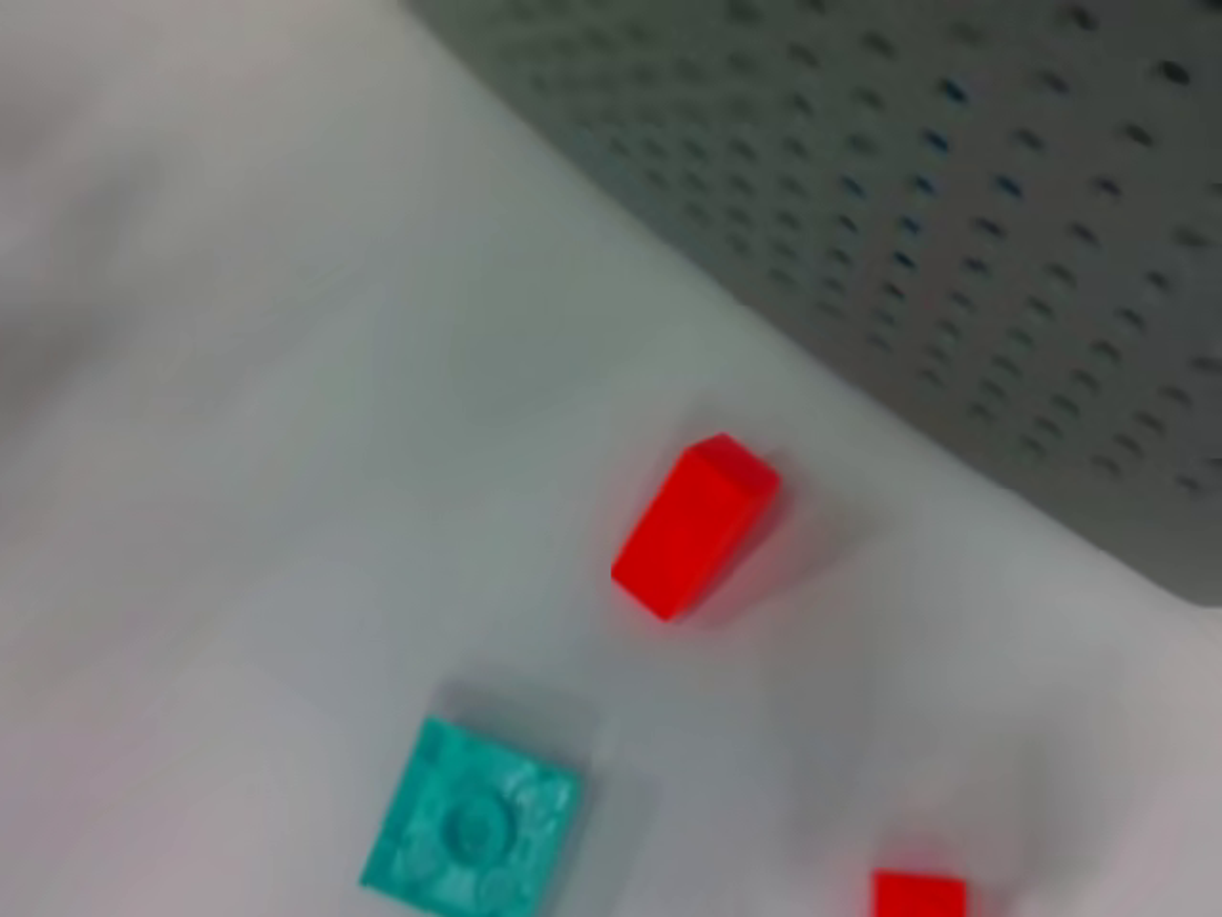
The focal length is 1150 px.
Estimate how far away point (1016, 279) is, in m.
0.145
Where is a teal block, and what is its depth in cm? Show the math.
Position in the image: (472, 828)
Edges: (393, 797), (562, 864)
Span in the image = √((562 - 393)² + (864 - 797)²) = 182 px
Real span ≈ 3.4 cm
Depth = focal length × real span / span in the image = 1150 × 3.4 / 182 = 21.5 cm
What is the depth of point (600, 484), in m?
0.240
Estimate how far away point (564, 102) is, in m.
0.205
